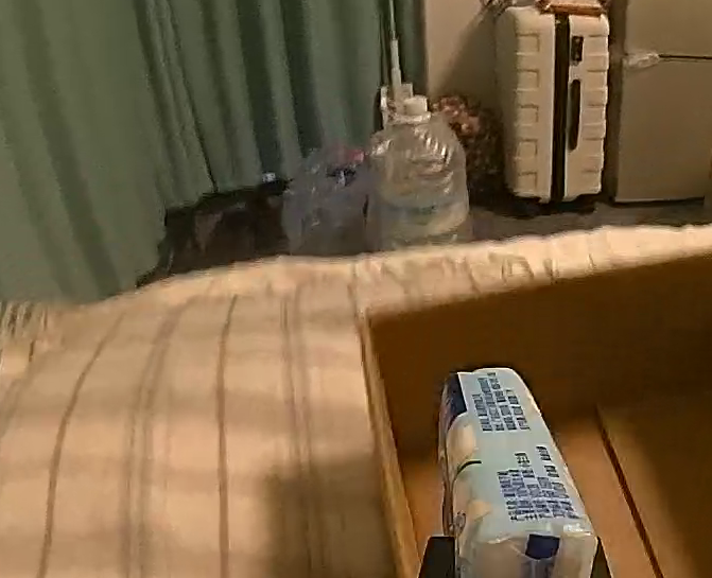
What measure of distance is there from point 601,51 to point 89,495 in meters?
1.75

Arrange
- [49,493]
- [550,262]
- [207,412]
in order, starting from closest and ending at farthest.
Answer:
1. [49,493]
2. [207,412]
3. [550,262]

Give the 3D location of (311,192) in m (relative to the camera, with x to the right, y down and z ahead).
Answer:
(-0.132, -0.275, 1.853)

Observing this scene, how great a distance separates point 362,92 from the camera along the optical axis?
2215 millimetres

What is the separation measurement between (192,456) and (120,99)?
1.77m

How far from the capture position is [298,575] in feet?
0.97

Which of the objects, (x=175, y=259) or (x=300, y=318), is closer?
(x=300, y=318)

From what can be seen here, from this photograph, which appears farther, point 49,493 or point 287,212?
point 287,212

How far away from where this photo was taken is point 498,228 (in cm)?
189.5

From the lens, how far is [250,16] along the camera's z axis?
6.777 ft

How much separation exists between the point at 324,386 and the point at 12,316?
37.2 centimetres

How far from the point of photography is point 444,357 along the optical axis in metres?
0.32

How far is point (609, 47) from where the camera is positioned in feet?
5.75

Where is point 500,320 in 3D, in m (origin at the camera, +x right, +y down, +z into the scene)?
(0.069, 0.015, 0.308)

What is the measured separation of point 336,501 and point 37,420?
0.600 ft

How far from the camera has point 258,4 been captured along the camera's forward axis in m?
2.04

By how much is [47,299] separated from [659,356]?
1313 millimetres

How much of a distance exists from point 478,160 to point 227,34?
0.96 meters

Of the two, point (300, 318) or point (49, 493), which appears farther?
point (300, 318)

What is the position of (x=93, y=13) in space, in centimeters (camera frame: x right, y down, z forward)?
(-77.9, -79.3, 164.7)

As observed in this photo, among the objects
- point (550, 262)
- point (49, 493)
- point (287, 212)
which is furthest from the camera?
point (287, 212)

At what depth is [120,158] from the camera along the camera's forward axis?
1.83m

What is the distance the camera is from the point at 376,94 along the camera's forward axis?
7.278 ft
